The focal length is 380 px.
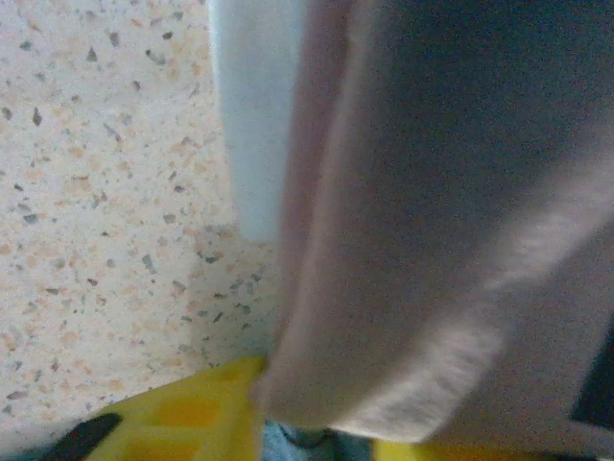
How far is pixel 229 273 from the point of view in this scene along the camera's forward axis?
8.7 cm

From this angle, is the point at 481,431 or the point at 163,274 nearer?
the point at 481,431

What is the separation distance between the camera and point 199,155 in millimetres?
80

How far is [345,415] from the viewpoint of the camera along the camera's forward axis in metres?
0.07

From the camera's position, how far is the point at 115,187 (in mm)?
81

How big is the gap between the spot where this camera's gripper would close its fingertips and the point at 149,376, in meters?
0.04

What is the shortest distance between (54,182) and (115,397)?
5.5cm

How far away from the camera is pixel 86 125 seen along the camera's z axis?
7.8cm

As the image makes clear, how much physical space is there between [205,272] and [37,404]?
0.06 meters

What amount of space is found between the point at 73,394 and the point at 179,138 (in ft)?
0.23

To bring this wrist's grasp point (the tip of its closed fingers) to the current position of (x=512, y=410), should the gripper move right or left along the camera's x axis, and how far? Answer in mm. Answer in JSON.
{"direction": "right", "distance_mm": 26}

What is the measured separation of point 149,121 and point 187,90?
10 mm

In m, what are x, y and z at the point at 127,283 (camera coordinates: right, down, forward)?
(-0.042, 0.012, 0.087)

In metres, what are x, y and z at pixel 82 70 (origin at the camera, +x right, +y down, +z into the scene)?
(-0.046, -0.033, 0.075)

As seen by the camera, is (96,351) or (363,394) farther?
(96,351)

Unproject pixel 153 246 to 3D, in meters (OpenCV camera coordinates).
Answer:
(-0.035, 0.003, 0.085)

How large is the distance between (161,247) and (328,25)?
2.26 inches

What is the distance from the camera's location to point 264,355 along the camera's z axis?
87 millimetres

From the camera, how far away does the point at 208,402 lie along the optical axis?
7.2 cm

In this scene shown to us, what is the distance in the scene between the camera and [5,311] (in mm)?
88

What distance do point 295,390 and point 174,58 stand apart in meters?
0.07

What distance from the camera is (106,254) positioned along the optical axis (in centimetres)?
8.5

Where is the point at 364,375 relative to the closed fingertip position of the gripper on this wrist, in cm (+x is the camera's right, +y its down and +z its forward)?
(0.8, -1.2, -3.3)
